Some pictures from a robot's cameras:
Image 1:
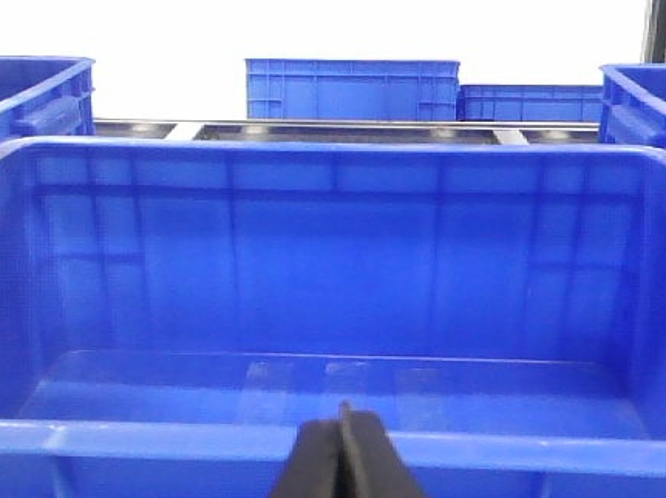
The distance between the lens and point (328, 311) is 54.3 centimeters.
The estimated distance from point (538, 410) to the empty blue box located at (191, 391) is 23.3 centimeters.
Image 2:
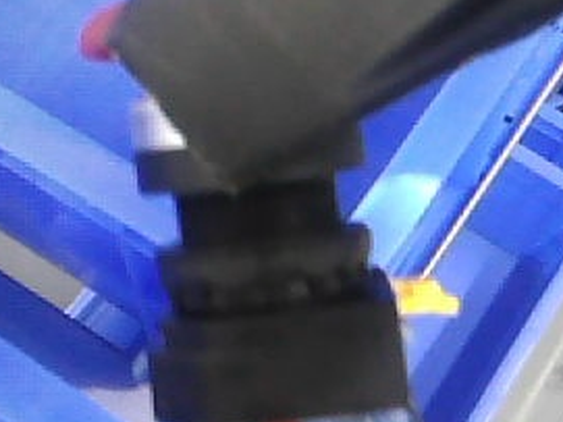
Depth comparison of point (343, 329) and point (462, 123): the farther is point (462, 123).
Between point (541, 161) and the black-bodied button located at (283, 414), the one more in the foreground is the black-bodied button located at (283, 414).
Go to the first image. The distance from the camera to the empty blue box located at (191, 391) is 51.8 centimeters.
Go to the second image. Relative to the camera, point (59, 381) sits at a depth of 23.8 centimeters.
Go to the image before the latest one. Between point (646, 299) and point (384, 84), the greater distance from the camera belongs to point (384, 84).
